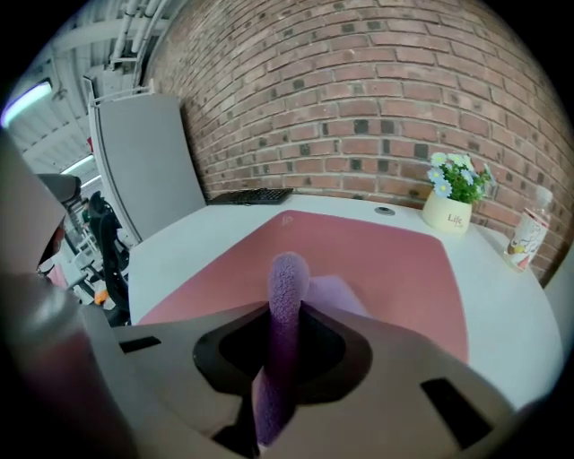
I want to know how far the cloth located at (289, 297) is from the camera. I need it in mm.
92 millimeters

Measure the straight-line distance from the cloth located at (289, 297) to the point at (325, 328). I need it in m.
0.033 meters

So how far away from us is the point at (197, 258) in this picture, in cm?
26.0 centimeters

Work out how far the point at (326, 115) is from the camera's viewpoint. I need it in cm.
33.4 centimeters

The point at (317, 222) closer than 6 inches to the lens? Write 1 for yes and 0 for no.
0

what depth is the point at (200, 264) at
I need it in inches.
9.6 inches

